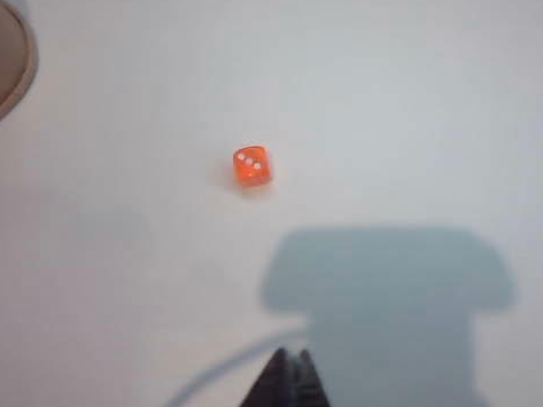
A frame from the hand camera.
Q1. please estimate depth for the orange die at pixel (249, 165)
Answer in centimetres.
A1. Roughly 18.8 centimetres

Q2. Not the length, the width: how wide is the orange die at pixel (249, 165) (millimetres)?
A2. Roughly 14 millimetres

